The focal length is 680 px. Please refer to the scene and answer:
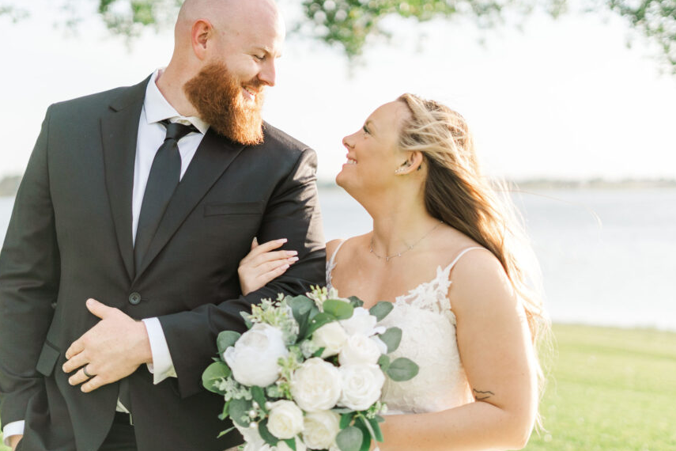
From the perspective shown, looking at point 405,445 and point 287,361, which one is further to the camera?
point 405,445

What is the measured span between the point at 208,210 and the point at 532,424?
4.82 ft

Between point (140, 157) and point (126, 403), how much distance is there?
94 centimetres

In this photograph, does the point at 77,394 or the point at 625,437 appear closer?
the point at 77,394

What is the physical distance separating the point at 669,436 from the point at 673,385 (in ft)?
9.12

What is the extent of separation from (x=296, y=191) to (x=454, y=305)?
0.77 meters

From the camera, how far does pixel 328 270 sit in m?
3.30

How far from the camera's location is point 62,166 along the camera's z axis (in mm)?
2585

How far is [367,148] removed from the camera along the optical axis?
3.01 m

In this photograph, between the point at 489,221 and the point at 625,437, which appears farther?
the point at 625,437

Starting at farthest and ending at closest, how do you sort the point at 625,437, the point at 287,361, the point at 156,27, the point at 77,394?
the point at 156,27 → the point at 625,437 → the point at 77,394 → the point at 287,361

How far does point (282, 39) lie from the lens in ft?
9.13

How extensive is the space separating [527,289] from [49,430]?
2026mm

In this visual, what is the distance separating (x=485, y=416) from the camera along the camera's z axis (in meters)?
2.48

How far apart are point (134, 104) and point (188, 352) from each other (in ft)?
3.48

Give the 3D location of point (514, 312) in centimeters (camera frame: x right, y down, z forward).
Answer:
(66, 32, 254)

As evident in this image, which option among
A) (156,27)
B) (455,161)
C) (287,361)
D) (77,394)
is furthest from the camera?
(156,27)

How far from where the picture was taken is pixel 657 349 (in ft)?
43.9

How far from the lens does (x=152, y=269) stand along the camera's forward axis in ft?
8.09

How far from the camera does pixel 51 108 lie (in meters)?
2.71

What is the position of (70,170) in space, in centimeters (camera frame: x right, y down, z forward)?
(-103, -21, 257)

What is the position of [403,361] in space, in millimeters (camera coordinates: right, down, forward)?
(211, 437, 2192)

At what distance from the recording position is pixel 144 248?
2467mm
